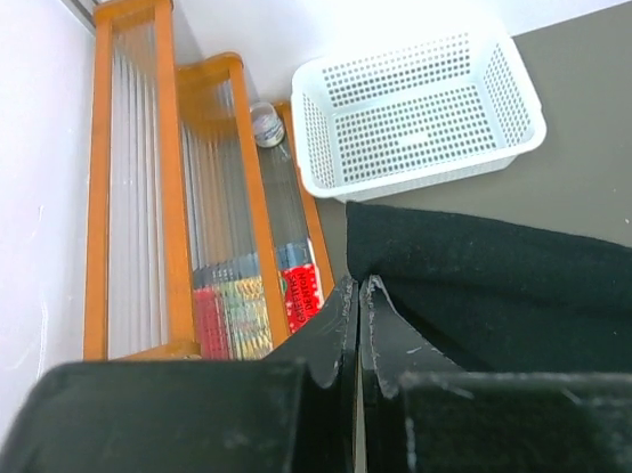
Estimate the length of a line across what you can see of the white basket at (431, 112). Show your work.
Actual size ≈ 35.6 cm
Opposite edges: (295, 139), (533, 87)
Size in the image = √((533 - 295)² + (139 - 87)²) = 244 px
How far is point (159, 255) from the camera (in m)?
0.48
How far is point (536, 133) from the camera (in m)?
0.60
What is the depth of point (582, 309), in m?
0.16
